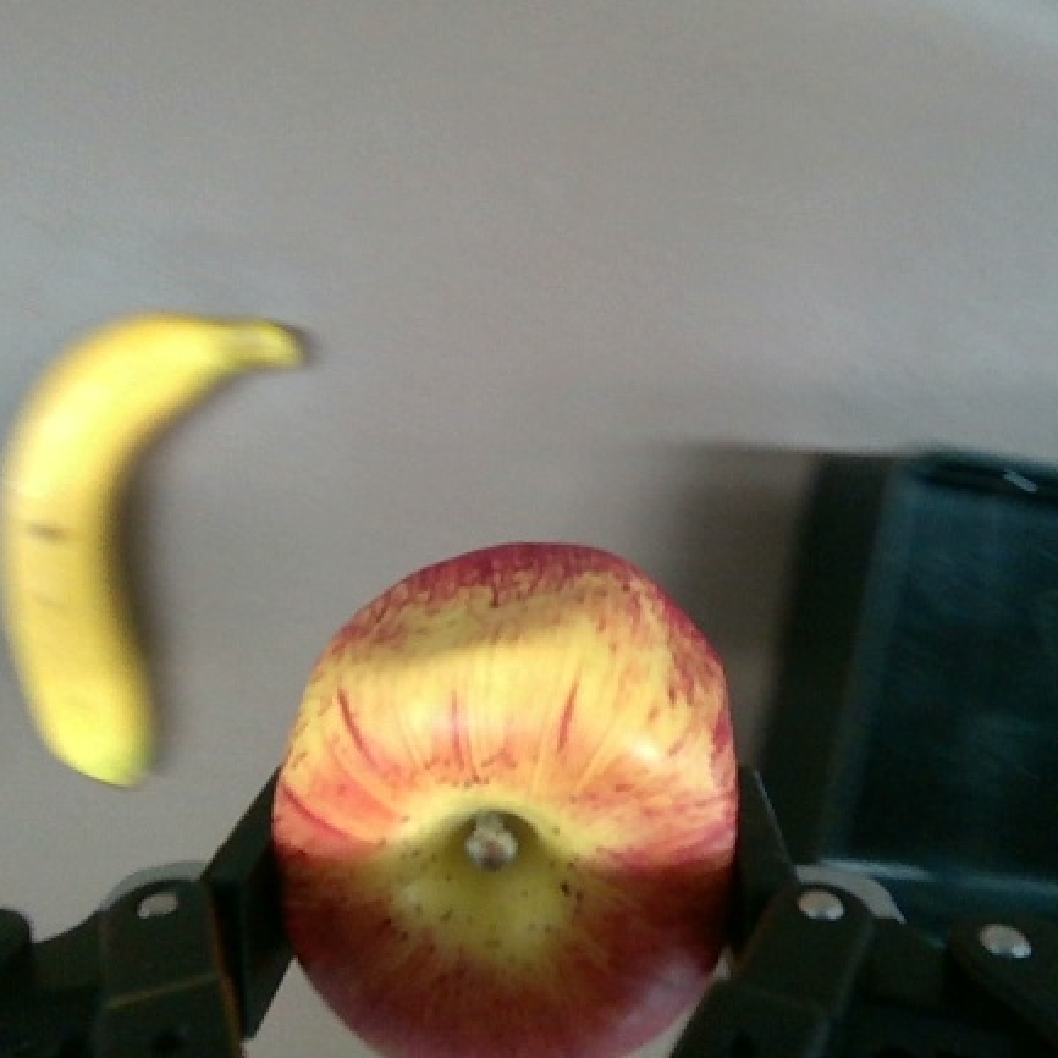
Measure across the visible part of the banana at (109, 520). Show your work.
True size ≈ 16.5 cm
Endpoints: (34, 721), (186, 316)
Apparent size = √((186 − 34)² + (721 − 316)²) = 433 px
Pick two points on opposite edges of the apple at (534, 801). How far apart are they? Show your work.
True size ≈ 6.3 cm
Endpoints: (274, 801), (736, 801)
Apparent size = 736 − 274 = 462 px
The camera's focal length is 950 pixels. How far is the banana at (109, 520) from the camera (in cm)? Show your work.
Depth = focal length × true size / apparent size = 950 × 16.5 / 433 = 36.2 cm
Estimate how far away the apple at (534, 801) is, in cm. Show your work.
Depth = focal length × true size / apparent size = 950 × 6.3 / 462 = 13.0 cm
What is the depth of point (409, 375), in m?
0.38
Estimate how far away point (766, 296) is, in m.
0.39
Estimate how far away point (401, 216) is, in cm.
37.6
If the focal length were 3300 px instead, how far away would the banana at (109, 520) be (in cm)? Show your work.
Depth = focal length × true size / apparent size = 3300 × 16.5 / 433 = 125.8 cm
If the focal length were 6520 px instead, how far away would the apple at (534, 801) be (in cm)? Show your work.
Depth = focal length × true size / apparent size = 6520 × 6.3 / 462 = 88.9 cm
